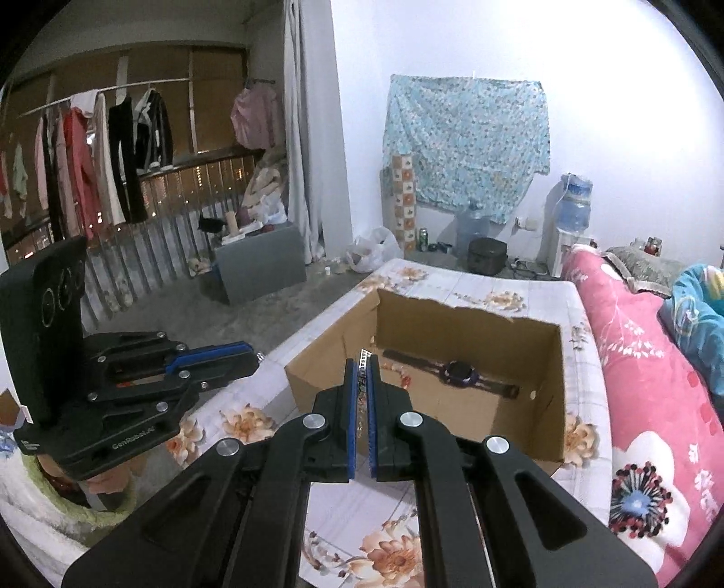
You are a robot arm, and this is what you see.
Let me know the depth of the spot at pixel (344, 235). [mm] Roughly 2035mm
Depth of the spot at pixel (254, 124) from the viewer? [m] Roughly 2.123m
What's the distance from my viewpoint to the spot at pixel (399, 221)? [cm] Roughly 214.7cm
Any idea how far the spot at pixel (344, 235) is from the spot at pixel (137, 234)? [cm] Roughly 183.0cm
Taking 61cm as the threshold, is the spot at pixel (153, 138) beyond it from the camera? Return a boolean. True
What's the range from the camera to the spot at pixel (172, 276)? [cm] Roughly 219.6cm
